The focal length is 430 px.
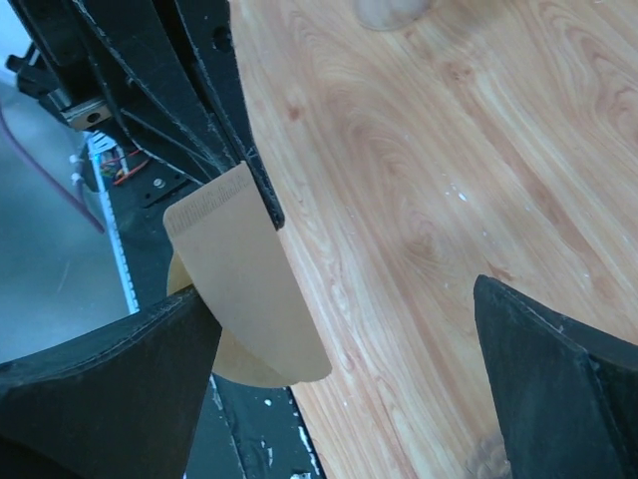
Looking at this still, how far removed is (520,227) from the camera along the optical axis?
1.118ft

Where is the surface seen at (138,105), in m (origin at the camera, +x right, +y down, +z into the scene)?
(-0.075, -0.056, 0.183)

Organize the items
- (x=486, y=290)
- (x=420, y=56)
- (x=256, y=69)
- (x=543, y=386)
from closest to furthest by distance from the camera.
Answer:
(x=543, y=386) → (x=486, y=290) → (x=420, y=56) → (x=256, y=69)

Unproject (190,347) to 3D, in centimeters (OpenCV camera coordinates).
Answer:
(-3.6, 3.1, 12.4)

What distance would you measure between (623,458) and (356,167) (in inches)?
14.21

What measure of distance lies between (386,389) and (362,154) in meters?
0.215

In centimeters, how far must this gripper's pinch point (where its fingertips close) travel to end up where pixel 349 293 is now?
23.4

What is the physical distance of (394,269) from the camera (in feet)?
1.215

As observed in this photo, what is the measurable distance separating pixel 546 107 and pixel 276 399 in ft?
1.141

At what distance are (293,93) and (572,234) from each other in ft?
1.005

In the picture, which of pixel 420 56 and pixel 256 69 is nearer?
pixel 420 56

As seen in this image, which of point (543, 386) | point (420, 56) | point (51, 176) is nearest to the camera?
point (543, 386)

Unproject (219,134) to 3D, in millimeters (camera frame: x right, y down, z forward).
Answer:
(-38, -41, 167)

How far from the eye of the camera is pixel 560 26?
0.372 metres

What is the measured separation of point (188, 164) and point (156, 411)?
0.124 m

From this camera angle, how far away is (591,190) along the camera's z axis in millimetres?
328

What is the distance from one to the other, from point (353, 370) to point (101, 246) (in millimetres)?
321

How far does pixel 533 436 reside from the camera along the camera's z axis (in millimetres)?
99

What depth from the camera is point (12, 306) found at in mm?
522

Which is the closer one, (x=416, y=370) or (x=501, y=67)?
(x=416, y=370)

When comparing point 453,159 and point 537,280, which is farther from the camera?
point 453,159

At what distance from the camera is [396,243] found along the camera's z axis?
1.233 feet

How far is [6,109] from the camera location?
621 millimetres

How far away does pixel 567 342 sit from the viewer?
84 millimetres

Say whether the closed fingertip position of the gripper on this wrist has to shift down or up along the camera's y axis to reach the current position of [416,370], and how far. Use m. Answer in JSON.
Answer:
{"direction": "down", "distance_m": 0.089}

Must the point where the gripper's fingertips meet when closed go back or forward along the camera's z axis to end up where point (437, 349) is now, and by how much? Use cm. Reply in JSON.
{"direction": "forward", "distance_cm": 19.1}

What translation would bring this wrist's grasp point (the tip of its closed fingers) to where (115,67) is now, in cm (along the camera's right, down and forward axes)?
(-8.1, -8.2, 1.5)
